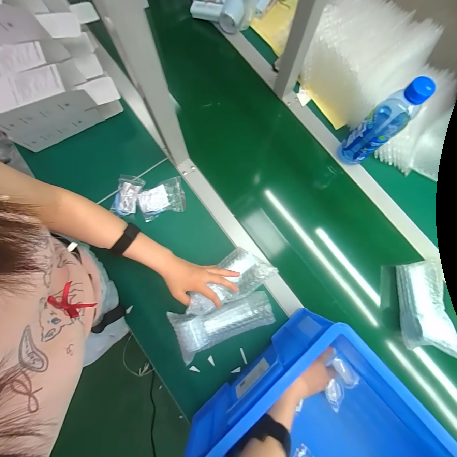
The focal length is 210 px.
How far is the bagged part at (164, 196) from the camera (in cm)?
50.9
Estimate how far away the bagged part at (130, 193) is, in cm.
50.8
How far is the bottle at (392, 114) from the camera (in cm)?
45.6
